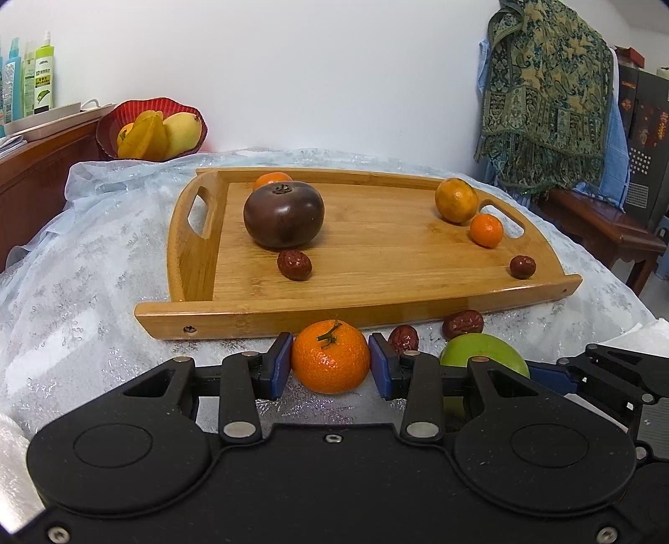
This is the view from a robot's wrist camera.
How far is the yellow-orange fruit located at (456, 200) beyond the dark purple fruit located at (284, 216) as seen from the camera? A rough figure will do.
9 centimetres
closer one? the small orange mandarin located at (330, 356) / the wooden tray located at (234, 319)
the small orange mandarin
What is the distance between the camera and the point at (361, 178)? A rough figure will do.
40 centimetres
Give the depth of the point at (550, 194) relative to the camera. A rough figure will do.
66 centimetres
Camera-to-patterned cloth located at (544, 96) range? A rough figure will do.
61 centimetres
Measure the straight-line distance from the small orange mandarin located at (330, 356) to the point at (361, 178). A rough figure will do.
31 centimetres
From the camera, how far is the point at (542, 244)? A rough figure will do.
28 centimetres
